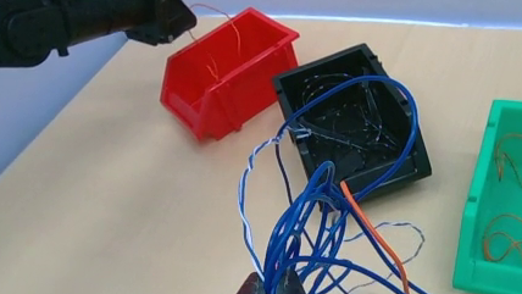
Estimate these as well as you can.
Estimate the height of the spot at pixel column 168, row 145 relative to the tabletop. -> 0.0 centimetres
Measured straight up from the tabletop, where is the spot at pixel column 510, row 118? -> 6.8 centimetres
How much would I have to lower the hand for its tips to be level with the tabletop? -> 28.4 centimetres
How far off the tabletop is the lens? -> 40.9 centimetres
